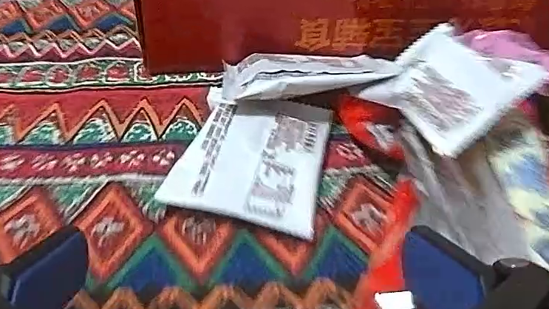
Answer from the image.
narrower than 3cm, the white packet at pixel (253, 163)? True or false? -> False
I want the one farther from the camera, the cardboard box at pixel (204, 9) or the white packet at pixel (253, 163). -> the cardboard box
